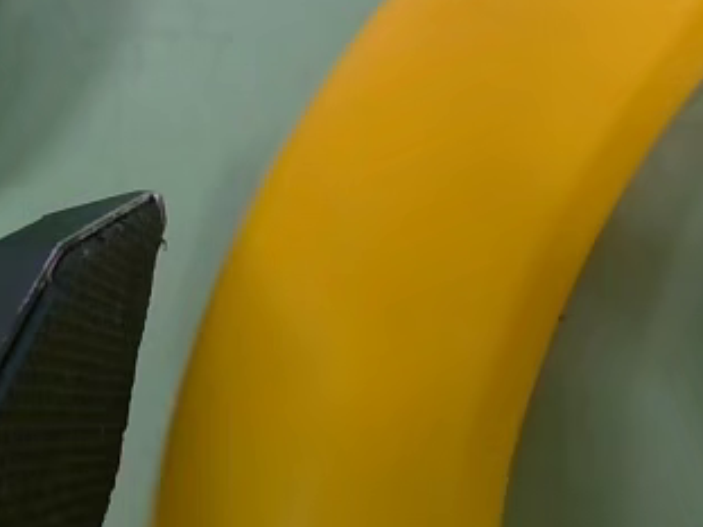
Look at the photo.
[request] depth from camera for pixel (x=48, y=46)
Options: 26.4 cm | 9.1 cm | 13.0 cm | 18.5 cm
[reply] 13.0 cm
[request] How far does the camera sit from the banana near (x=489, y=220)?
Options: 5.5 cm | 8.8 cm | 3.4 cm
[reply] 8.8 cm
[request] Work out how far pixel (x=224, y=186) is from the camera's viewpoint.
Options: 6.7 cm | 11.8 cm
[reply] 11.8 cm
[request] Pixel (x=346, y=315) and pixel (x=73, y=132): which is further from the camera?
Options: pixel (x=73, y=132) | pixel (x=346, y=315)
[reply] pixel (x=73, y=132)
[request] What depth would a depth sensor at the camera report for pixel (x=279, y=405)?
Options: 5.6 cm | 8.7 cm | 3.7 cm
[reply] 8.7 cm
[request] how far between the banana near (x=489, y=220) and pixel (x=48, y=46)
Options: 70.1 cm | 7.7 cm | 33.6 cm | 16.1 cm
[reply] 7.7 cm
